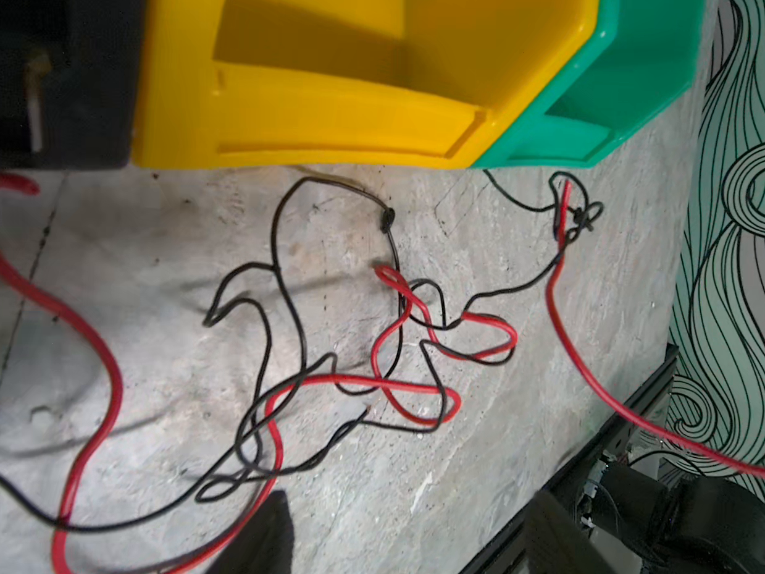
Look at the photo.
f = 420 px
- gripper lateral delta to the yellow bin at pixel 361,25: 0.6in to the left.
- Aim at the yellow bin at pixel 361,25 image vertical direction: Up.
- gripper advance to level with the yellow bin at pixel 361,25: 4.7in.
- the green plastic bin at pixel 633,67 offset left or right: 4.9in to the right.
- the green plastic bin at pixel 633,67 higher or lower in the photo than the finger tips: Higher.
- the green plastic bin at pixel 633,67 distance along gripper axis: 7.2in.
